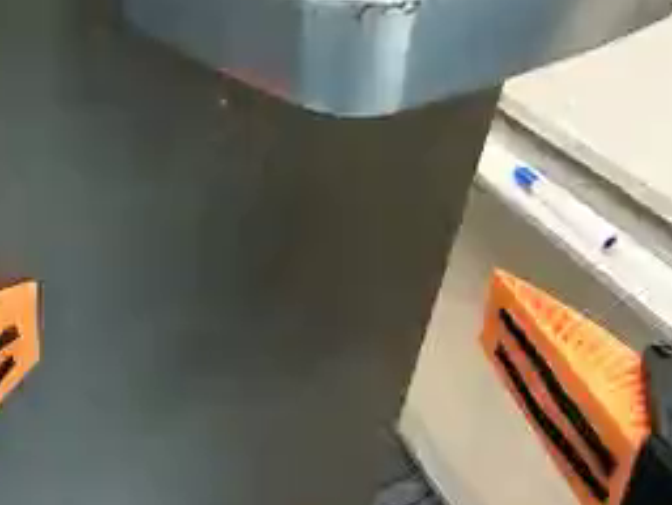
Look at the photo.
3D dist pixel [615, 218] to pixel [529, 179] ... 94 millimeters
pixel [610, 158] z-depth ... 664 millimeters
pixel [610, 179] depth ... 668 millimeters
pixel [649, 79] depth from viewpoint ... 603 millimeters
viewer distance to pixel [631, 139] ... 640 millimeters
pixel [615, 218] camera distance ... 663 millimeters
